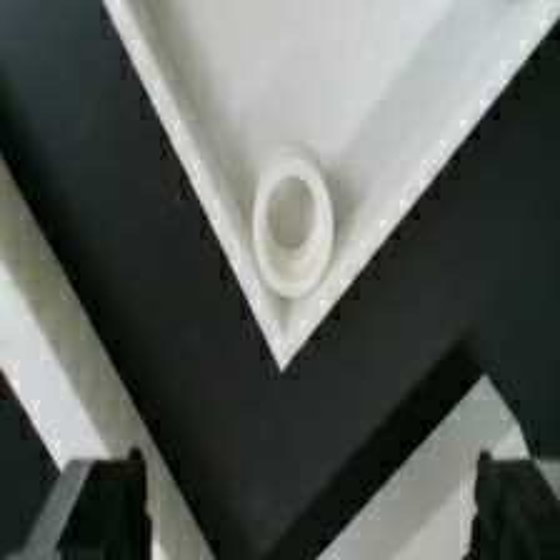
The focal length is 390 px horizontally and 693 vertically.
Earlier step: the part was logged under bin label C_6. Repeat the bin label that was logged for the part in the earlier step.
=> C_6
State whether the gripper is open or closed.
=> The gripper is open, with its two fingers wide apart.
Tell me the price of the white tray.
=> Can't tell from the photo.
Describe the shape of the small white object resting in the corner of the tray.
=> It is a hollow ring or short tube with a round opening.
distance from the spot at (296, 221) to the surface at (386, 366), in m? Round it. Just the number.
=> 0.06
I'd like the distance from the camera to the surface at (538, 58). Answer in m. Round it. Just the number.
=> 0.18
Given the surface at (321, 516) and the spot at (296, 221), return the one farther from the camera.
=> surface at (321, 516)
